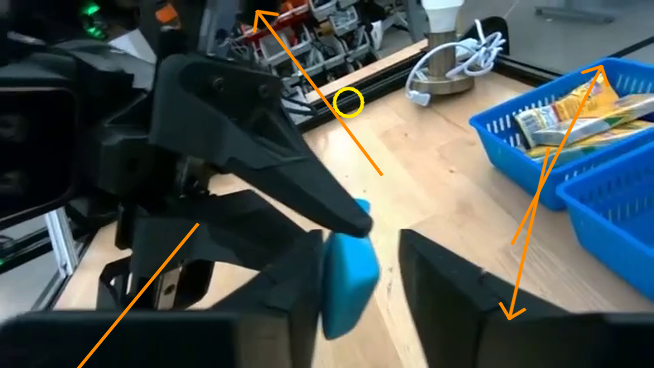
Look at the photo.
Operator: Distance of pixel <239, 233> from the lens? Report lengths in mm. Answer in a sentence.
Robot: I'd say 121 millimeters.
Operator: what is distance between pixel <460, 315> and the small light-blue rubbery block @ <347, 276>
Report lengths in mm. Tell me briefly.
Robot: Approximately 29 millimeters.
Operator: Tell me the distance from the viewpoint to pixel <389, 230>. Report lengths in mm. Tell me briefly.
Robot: Somewhere near 334 millimeters.
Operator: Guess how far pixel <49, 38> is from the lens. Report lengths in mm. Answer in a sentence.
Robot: Its depth is about 151 millimeters.
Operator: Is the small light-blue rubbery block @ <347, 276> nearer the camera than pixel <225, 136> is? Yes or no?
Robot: Yes
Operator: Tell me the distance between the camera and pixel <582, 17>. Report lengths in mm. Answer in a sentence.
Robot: I'd estimate 2351 millimeters.
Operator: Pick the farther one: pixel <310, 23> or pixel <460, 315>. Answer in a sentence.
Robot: That's pixel <310, 23>.
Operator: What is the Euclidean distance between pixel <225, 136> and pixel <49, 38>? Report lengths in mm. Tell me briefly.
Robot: About 117 millimeters, straight-line.
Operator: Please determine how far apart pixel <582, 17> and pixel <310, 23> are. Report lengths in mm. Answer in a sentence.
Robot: The distance is about 1974 millimeters.
